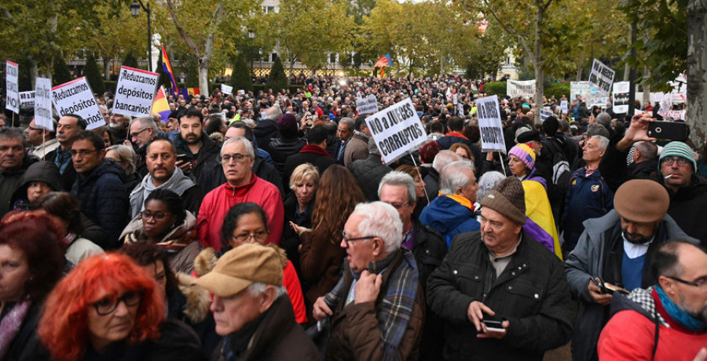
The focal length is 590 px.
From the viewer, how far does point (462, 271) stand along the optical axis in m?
3.52

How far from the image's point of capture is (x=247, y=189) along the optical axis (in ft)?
15.8

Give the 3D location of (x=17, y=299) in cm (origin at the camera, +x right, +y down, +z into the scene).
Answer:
(-158, 56, 280)

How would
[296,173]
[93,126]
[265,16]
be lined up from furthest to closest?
1. [265,16]
2. [93,126]
3. [296,173]

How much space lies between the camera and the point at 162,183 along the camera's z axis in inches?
199

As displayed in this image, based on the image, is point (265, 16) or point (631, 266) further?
point (265, 16)

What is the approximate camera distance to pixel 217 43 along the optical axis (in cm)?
3222

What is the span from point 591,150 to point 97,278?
5.37 meters

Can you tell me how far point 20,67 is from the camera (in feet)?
91.1

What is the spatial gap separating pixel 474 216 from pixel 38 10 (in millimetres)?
24195

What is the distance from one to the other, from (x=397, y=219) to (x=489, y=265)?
0.64 meters

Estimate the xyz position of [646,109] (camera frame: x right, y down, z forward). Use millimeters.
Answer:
(9028, -2187, 18297)

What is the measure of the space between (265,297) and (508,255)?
1.56 meters

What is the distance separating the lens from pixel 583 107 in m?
19.7

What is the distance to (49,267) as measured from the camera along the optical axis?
2.92 meters

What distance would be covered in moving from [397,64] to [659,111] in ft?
196

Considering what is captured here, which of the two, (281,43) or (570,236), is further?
(281,43)

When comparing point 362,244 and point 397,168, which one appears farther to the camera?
point 397,168

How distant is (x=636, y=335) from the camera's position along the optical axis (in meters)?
2.54

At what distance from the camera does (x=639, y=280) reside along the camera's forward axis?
11.8 ft

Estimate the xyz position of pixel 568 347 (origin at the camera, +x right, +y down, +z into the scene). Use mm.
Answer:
(2065, 1604, 5715)

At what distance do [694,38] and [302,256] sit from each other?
16.9ft

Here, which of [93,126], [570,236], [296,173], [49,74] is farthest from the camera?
[49,74]
